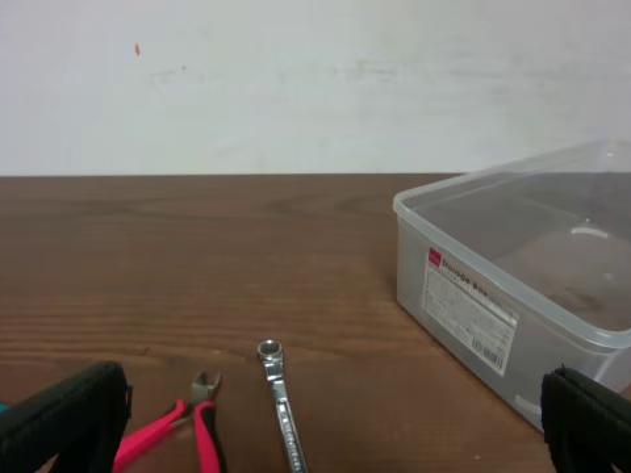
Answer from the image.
Q: Compare the depth of point (x=335, y=181) and point (x=16, y=309); which is closer to the camera?
A: point (x=16, y=309)
Q: Which one is more distant from the lens: point (x=254, y=356) or point (x=613, y=204)?
A: point (x=613, y=204)
Q: What depth would a depth sensor at the camera report for point (x=140, y=247)? No need to be exact.
A: 46 centimeters
Q: what is distance of point (x=539, y=267) to the camera
No need to be exact.
A: 42 centimeters
